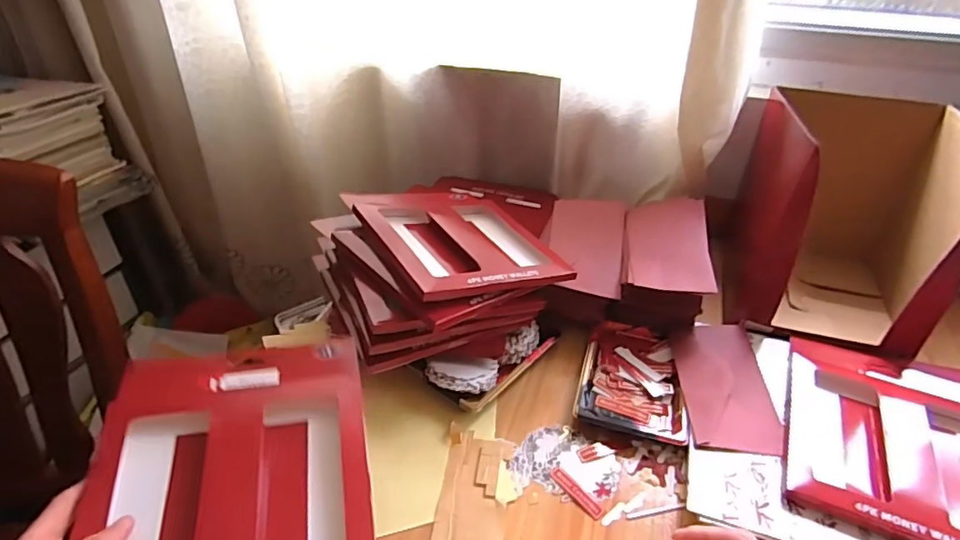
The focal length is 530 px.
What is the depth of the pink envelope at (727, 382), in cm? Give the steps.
Opposite edges: (712, 325), (744, 452)
True size ≈ 14.2 cm
Size in pixels = √((744 − 712)² + (452 − 325)²) = 131 px
Depth = focal length × true size / size in pixels = 530 × 14.2 / 131 = 57.5 cm
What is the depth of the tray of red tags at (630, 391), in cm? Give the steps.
Opposite edges: (630, 325), (630, 434)
True size ≈ 12.2 cm
Size in pixels = 434 − 325 = 109 px
Depth = focal length × true size / size in pixels = 530 × 12.2 / 109 = 59.3 cm
